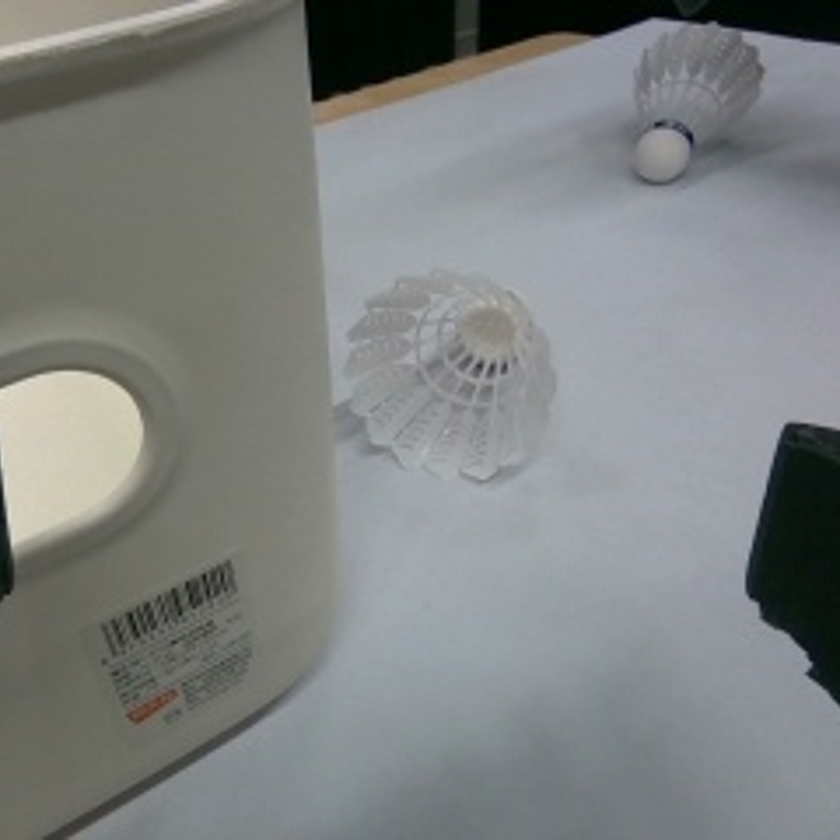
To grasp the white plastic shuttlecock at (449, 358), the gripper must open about 6.6 cm.
